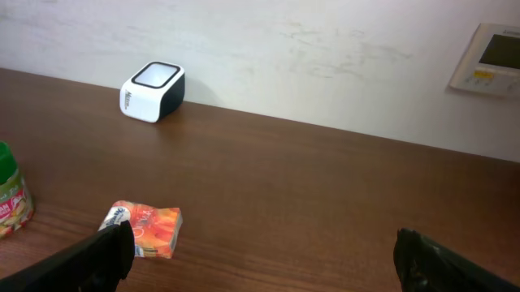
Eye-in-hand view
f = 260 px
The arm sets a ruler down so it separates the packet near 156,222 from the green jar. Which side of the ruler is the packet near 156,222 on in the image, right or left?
right
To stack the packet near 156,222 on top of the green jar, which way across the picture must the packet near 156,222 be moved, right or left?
left
